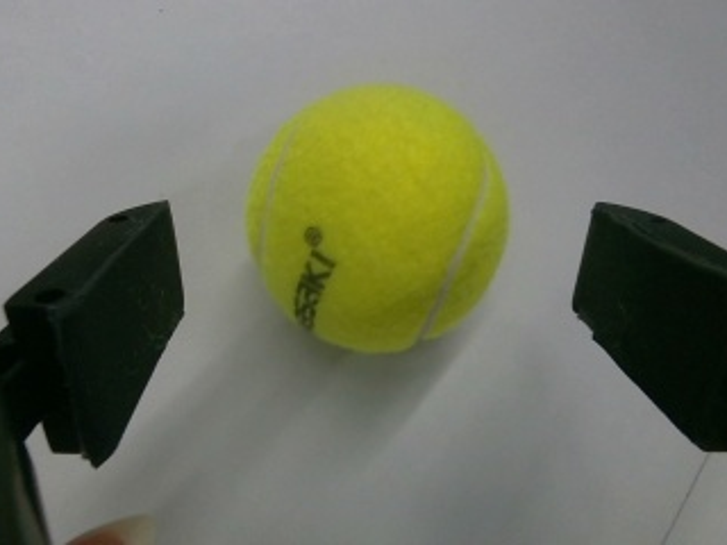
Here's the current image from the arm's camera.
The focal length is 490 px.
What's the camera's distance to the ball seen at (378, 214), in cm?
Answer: 9.9 cm
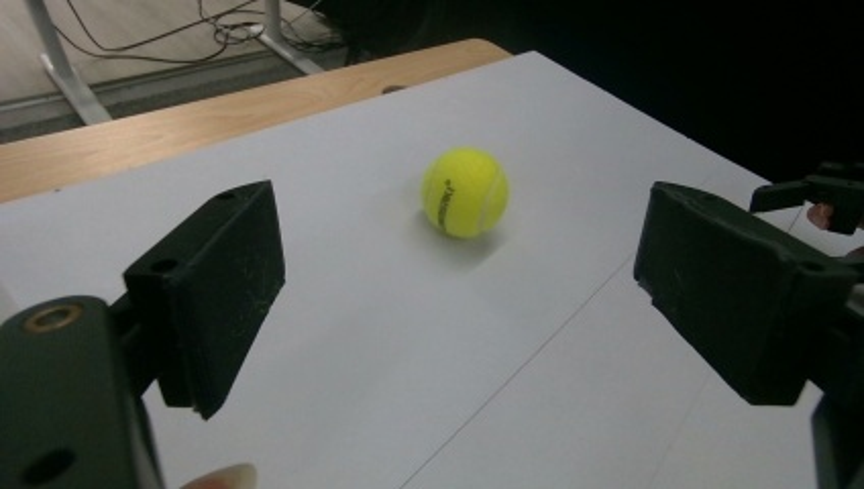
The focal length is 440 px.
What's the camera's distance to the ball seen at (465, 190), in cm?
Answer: 30.8 cm
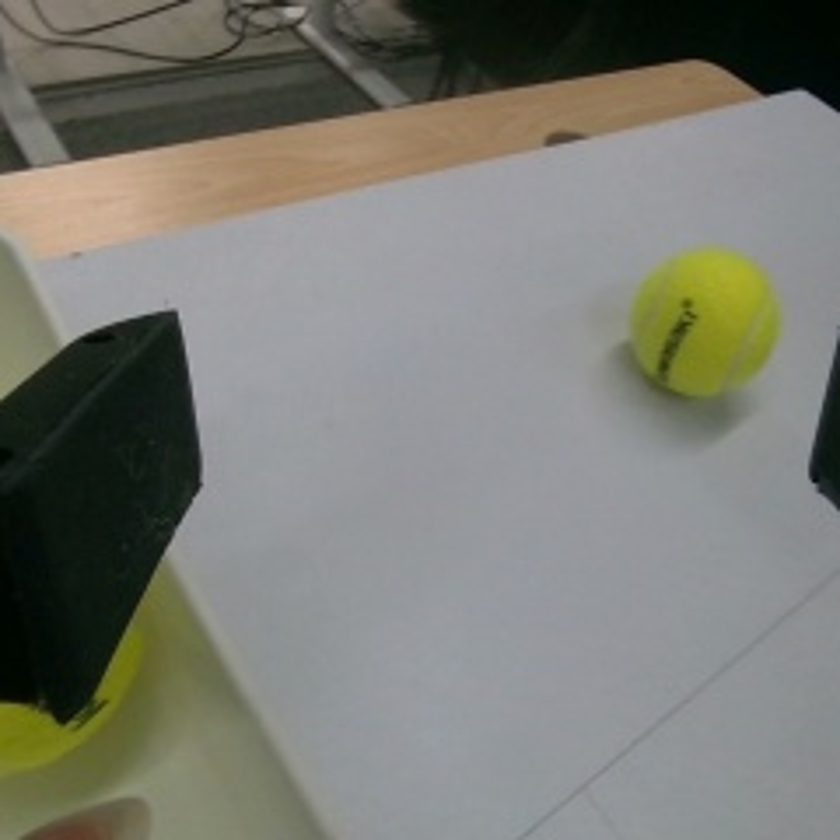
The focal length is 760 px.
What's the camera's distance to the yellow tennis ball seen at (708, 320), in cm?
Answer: 32.1 cm
